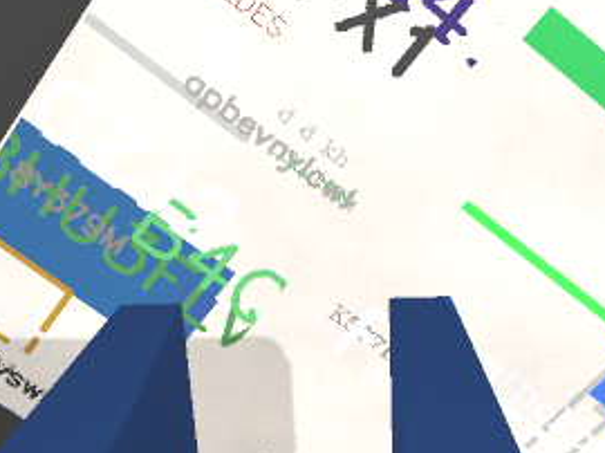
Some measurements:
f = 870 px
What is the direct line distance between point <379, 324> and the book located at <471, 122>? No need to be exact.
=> 51 millimetres.
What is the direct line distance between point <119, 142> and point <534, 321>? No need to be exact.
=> 98 millimetres.
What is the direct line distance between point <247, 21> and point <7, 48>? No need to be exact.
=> 58 millimetres.
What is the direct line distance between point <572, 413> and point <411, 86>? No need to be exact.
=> 85 millimetres.
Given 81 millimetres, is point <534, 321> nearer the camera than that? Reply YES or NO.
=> NO.
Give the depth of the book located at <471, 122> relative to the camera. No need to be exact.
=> 173 millimetres.
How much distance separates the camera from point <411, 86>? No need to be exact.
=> 173 millimetres.
